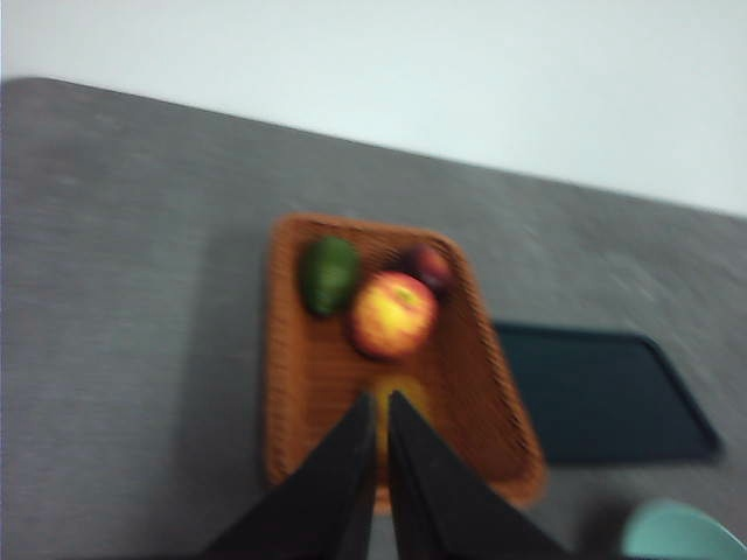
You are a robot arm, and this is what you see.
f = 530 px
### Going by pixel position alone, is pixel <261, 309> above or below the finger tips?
above

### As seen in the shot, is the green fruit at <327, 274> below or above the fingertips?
above

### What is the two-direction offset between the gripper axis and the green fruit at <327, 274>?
left 1.9 inches, then down 3.4 inches

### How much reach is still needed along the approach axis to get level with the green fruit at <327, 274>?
12.9 inches

